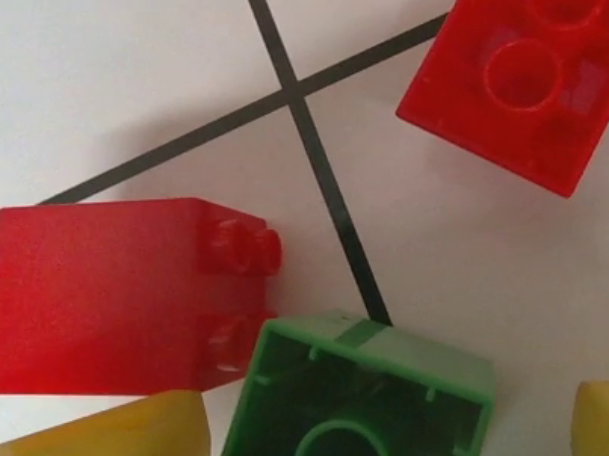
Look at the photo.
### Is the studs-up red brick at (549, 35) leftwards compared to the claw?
Nope.

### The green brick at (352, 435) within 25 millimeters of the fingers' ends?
Yep.

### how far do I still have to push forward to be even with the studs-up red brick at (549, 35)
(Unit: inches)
That'd be 1.3 inches.

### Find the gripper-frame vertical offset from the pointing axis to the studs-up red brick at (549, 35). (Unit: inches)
It's 2.1 inches up in the gripper's frame.

